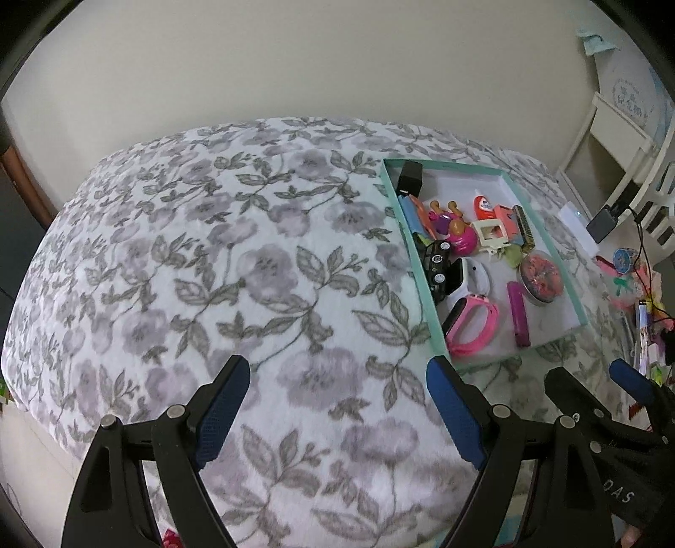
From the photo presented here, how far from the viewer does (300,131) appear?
0.423m

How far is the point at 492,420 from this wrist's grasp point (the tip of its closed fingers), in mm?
83

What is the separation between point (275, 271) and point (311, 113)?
1.347ft

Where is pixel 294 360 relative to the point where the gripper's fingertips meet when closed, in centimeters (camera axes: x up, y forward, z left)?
(-3.0, 9.8, 3.8)

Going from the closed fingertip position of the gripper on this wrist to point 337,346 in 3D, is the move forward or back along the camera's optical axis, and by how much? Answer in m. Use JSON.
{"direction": "forward", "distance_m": 0.106}

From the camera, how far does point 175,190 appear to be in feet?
1.141

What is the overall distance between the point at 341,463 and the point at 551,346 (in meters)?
0.275

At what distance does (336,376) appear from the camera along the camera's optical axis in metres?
0.223

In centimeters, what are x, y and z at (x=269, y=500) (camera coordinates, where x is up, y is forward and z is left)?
(-18.2, 16.4, 5.8)

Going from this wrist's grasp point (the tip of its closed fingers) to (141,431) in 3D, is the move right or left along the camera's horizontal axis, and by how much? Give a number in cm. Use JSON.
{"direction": "left", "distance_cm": 6.4}

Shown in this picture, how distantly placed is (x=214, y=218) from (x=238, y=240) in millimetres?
61

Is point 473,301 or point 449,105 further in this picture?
point 449,105

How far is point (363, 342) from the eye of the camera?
239mm

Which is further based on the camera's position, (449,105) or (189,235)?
(449,105)

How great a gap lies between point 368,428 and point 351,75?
0.579m

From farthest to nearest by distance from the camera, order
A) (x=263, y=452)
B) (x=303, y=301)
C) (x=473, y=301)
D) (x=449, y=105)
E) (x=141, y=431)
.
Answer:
(x=449, y=105), (x=303, y=301), (x=473, y=301), (x=263, y=452), (x=141, y=431)

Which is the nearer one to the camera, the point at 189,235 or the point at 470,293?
the point at 470,293

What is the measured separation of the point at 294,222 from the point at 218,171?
0.194 meters

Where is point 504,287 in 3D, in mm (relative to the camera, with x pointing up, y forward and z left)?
(3, 266, -202)

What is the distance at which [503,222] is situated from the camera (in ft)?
0.950

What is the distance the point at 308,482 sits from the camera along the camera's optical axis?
17.4 centimetres

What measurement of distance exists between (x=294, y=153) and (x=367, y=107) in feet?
0.736

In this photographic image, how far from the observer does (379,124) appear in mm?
441

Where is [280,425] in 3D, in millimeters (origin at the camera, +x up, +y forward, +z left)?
(-118, 200, 48)

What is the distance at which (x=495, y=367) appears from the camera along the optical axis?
0.224m

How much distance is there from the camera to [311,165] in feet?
1.200

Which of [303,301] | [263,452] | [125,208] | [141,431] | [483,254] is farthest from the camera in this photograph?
[125,208]
